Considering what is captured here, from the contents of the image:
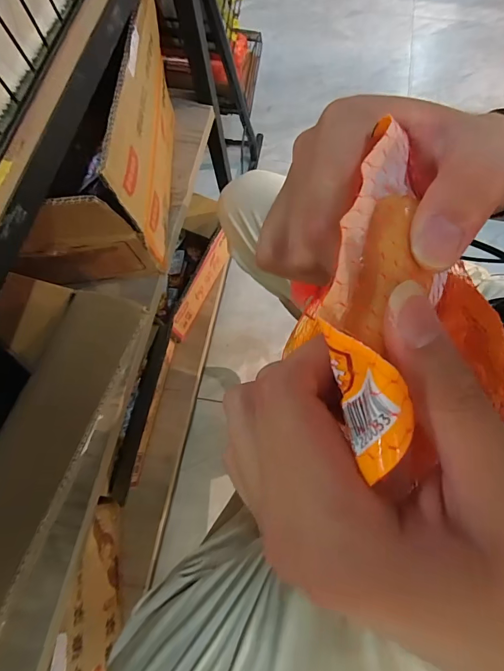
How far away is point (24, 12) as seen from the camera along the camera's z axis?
0.274 m

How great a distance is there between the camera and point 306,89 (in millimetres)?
1247

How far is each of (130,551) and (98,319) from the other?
56.7 centimetres

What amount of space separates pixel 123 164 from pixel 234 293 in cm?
68.0

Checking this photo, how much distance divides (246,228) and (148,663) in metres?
0.511

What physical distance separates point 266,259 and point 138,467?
0.845 meters

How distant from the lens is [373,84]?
1.316 m

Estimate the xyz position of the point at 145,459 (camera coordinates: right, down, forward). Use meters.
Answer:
(-0.234, 0.272, 0.899)

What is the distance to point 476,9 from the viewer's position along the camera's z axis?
1.344 metres

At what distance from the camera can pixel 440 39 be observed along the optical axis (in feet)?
4.299

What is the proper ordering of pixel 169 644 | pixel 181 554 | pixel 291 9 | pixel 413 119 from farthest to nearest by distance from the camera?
1. pixel 291 9
2. pixel 181 554
3. pixel 169 644
4. pixel 413 119

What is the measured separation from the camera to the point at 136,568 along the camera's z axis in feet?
2.781

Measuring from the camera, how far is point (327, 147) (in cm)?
13.2

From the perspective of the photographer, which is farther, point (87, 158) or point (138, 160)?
point (87, 158)

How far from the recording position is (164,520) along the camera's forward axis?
0.859 metres

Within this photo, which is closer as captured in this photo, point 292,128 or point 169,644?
point 169,644

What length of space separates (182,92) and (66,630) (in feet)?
3.089

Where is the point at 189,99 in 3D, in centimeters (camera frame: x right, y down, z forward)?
(-11.9, -45.6, 70.7)

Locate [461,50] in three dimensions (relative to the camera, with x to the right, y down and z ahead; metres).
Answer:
(0.780, -1.065, 1.287)

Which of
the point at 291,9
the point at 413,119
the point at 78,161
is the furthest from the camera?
the point at 291,9

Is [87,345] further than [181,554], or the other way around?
[181,554]

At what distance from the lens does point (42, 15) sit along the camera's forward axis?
0.300 m

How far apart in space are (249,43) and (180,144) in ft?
1.754
